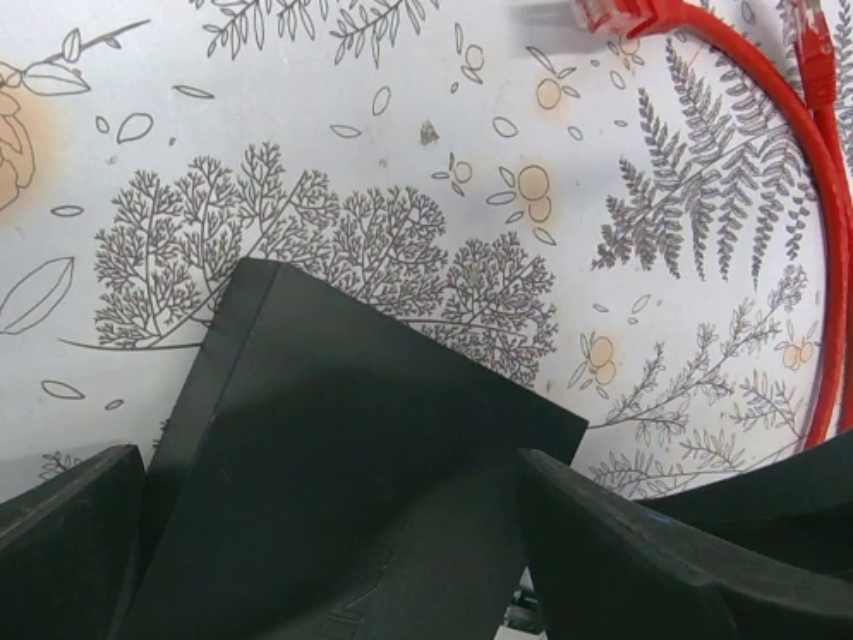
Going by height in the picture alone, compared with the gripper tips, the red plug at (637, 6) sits higher.
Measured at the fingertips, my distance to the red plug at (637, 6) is 15 centimetres.
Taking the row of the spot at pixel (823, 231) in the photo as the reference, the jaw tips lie below it.
